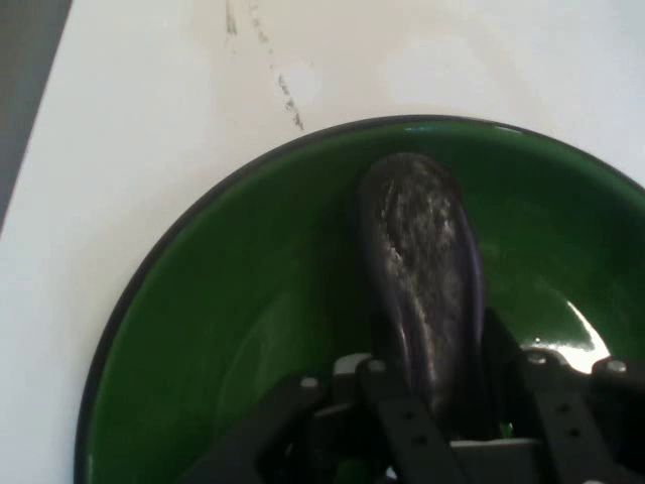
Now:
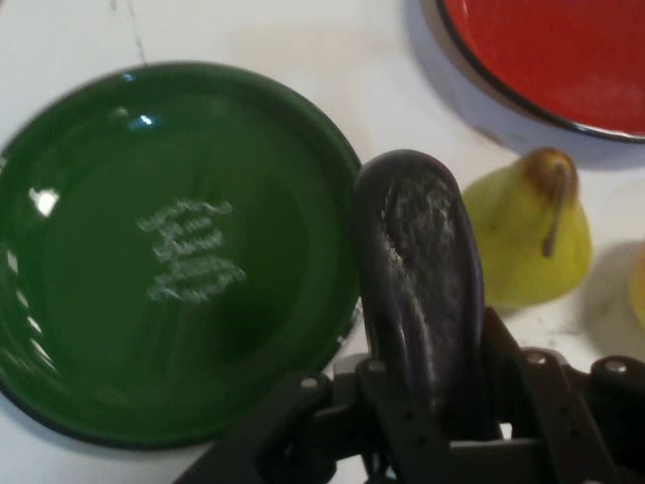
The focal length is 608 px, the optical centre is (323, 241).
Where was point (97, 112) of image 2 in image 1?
[258, 219]
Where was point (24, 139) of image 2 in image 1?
[156, 282]
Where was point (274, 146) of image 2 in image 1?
[541, 240]
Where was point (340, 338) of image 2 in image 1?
out of view
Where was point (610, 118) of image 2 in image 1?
out of view
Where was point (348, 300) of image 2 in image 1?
out of view
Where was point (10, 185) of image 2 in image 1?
[143, 361]
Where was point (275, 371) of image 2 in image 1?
out of view
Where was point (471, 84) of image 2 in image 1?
out of view
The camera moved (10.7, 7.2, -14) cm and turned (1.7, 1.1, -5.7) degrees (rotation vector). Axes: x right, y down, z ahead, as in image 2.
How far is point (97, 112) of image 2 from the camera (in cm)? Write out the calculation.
Match in image 1: (258, 219)
Lens distortion: small
Corrected for the turn = (258, 219) rotated by (-1.7, -1.1, 5.7) degrees = (248, 230)
Parallax in x = 248 - 97 = 151 px
Pixels from centre = 248 - 323 = -75 px
Depth = (focal length * move right - pixels from centre * move ahead) / parallax = (608 * 10.7 - (-75) * (-14)) / 151 = (6505.6 - 1050) / 151 = 5455.6 / 151 = 36.1 cm
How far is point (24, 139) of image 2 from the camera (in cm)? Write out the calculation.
Match in image 1: (156, 282)
Lens distortion: small
Corrected for the turn = (156, 282) rotated by (-1.7, -1.1, 5.7) degrees = (139, 283)
Parallax in y = 283 - 139 = 144 px
Pixels from centre = 283 - 241 = 42 px
Depth = (focal length * move down - pixels from centre * move ahead) / parallax = (608 * 7.2 - 42 * (-14)) / 144 = (4377.6 - (-588)) / 144 = 4965.6 / 144 = 34.5 cm
